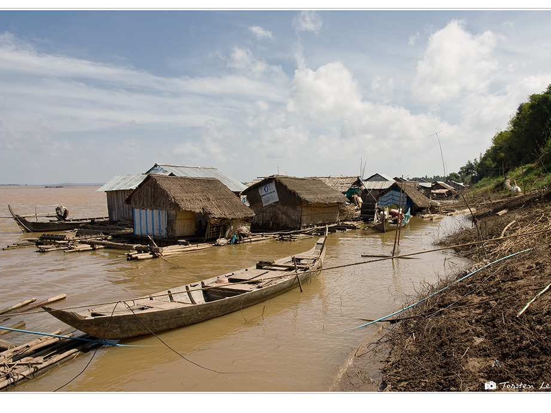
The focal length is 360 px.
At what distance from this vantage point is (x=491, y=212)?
56.7ft

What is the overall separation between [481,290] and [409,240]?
12.1 metres

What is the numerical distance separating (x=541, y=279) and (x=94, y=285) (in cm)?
1022

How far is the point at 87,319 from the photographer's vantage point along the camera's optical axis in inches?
223

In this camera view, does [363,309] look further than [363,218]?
No

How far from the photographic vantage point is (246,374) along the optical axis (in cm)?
537

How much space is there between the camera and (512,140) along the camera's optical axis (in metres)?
28.8

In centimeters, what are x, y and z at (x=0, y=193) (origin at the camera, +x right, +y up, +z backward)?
(-5954, 289, -7814)

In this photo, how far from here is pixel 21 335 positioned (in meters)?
6.67

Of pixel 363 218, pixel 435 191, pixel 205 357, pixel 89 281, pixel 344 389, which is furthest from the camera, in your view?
pixel 435 191

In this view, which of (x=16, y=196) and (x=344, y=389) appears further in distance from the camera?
(x=16, y=196)

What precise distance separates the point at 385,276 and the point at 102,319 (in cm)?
788

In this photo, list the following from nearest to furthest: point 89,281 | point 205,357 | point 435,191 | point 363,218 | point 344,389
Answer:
point 344,389
point 205,357
point 89,281
point 363,218
point 435,191

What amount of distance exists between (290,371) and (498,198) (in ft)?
52.1

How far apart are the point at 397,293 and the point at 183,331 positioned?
5296 mm

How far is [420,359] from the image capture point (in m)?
4.63

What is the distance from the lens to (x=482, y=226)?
13.2 meters

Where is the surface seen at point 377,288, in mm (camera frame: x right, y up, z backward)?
(2719, -2190, -9447)

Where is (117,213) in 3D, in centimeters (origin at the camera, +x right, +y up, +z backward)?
(-961, -46, -2190)

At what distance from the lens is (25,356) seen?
5399 millimetres

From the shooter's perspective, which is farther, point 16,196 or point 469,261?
point 16,196

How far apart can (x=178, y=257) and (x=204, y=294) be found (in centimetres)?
591

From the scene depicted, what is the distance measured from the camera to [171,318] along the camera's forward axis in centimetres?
655
